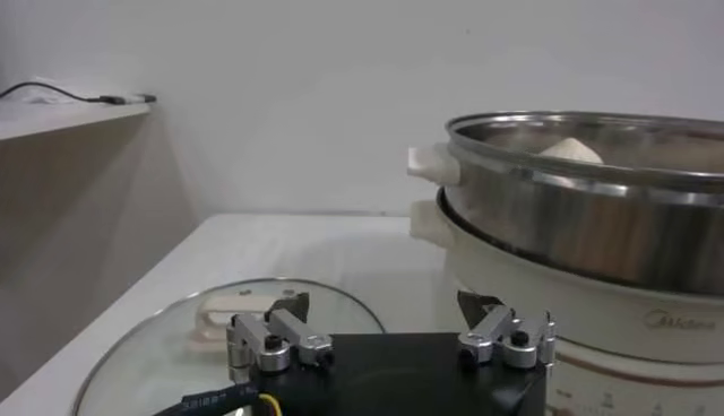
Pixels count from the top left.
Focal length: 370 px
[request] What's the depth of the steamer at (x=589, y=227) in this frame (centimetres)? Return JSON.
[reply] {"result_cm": 22.6}
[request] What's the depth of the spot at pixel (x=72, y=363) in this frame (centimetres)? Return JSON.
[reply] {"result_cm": 36.6}
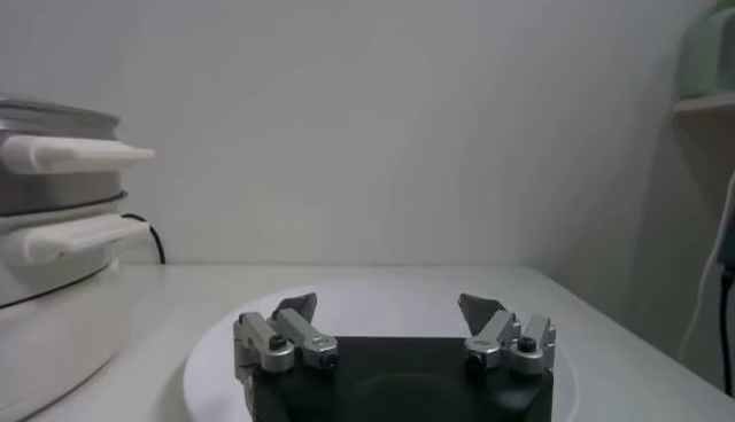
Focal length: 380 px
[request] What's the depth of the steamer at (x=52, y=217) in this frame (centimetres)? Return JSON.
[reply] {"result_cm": 26.4}
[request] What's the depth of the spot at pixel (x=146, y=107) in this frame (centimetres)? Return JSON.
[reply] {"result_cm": 59.7}
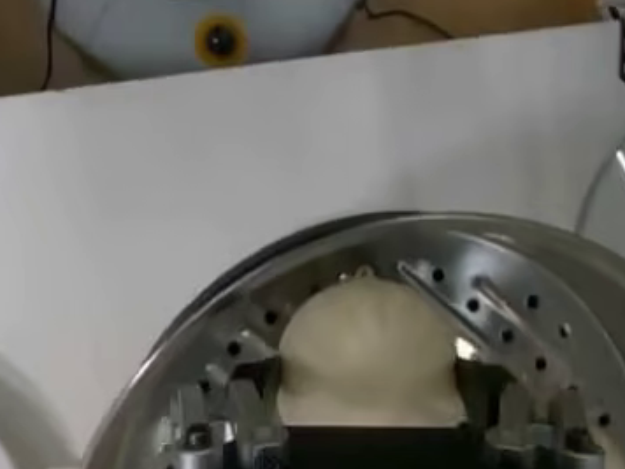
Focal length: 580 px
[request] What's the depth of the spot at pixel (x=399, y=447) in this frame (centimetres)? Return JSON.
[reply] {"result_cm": 14.6}
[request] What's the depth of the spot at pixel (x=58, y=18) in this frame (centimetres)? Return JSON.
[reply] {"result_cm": 87.1}
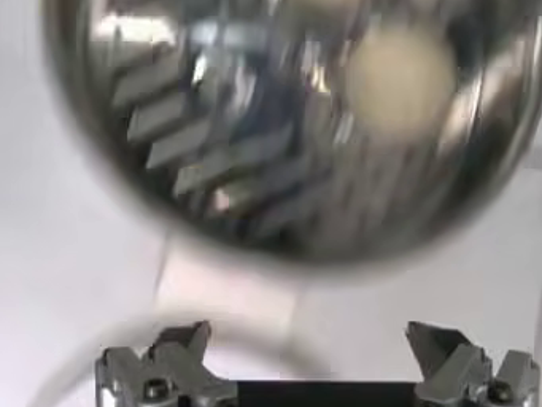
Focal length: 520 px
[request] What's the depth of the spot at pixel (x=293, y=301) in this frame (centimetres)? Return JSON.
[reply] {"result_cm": 48.6}
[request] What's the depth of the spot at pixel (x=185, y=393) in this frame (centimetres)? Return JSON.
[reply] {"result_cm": 14.7}
